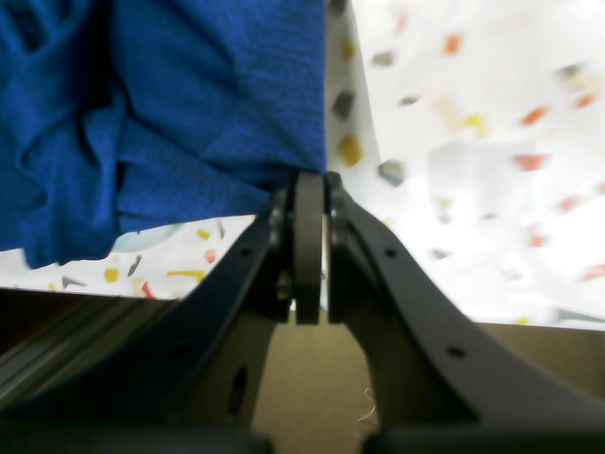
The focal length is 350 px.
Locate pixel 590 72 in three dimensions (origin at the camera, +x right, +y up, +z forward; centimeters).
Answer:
(10.6, 5.7, 12.2)

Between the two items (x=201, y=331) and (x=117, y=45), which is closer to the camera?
(x=201, y=331)

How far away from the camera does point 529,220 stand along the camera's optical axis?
151 mm

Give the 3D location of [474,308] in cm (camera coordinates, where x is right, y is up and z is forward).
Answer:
(8.8, -4.1, 17.3)

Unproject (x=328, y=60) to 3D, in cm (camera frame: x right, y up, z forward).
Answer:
(1.1, 7.2, 14.9)

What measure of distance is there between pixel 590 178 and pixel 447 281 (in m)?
0.076

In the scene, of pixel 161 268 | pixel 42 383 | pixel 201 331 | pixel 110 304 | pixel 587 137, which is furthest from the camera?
pixel 110 304

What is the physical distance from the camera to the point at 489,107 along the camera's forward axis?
0.138 metres

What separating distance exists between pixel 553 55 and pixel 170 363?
0.517ft

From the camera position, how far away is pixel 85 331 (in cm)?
35.4

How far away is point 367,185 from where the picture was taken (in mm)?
169

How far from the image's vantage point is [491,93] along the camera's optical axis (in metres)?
0.135

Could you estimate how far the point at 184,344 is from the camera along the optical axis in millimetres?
59

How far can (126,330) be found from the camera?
0.382 metres

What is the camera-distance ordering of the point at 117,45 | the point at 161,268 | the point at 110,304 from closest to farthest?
1. the point at 117,45
2. the point at 161,268
3. the point at 110,304

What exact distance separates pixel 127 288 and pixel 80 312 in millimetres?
188

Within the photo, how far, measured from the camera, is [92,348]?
35.0 centimetres

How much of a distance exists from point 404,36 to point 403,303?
11.6 centimetres

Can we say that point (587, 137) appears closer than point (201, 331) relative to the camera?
No

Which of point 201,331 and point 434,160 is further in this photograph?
point 434,160

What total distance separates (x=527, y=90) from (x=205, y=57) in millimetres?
136

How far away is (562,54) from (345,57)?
81mm

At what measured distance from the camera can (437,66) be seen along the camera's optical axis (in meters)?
0.137
